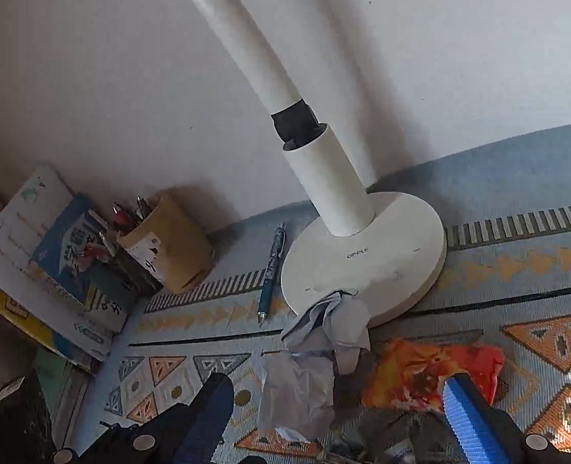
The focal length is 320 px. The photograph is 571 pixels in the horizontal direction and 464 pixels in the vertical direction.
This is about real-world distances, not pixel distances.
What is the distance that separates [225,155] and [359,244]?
20.0 centimetres

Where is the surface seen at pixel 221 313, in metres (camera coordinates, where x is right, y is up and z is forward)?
(-0.075, -0.090, 0.347)

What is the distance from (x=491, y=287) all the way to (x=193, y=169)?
1.183 feet

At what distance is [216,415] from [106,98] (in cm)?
41.4

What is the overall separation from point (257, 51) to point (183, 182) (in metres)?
0.246

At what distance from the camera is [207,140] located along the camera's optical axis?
363mm

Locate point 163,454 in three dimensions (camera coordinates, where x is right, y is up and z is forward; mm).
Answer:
(-35, -55, 63)

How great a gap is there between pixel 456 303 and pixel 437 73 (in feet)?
0.678

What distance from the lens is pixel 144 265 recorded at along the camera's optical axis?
0.400 m

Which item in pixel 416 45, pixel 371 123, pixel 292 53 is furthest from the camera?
pixel 371 123

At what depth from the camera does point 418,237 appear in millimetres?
246

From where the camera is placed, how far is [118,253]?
44.0 cm

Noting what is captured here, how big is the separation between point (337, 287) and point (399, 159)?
0.160m

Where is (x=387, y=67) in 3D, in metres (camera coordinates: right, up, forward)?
(0.085, 0.157, 0.254)

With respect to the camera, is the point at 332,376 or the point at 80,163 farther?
the point at 80,163

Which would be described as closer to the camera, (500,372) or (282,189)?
(500,372)

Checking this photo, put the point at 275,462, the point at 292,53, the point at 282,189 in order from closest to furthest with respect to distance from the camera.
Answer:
the point at 275,462, the point at 292,53, the point at 282,189

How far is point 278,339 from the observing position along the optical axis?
27.1 centimetres

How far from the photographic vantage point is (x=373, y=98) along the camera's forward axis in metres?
0.280

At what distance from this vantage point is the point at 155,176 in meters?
0.420

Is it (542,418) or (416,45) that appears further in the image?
(416,45)

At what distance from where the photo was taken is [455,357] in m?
0.155

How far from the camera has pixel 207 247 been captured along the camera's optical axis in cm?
43.5
